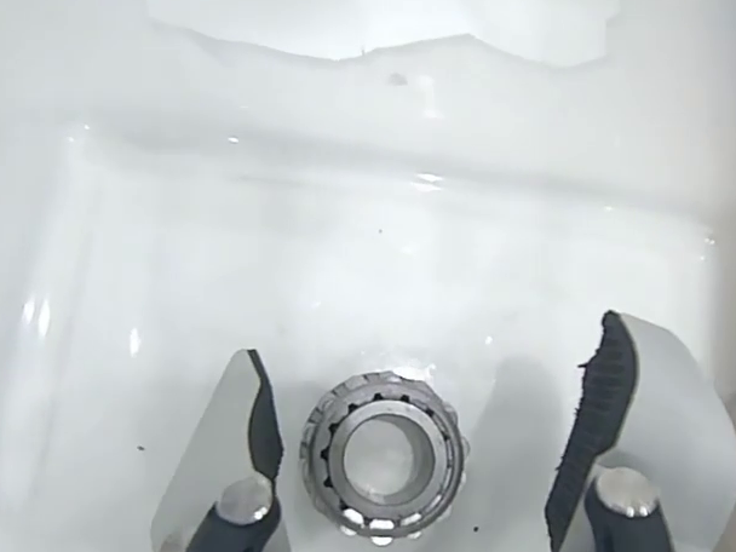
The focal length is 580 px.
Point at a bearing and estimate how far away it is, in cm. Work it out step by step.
Location: (384, 459)
Endpoints: (334, 521), (431, 389)
Size in the image = sqrt((431 - 334)**2 + (521 - 389)**2) = 164 px
Physical size ~ 3.6 cm
Depth = focal length * physical size / size in the image = 580 * 3.6 / 164 = 12.7 cm
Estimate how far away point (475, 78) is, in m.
0.148
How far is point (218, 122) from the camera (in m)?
0.140
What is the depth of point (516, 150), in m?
0.147
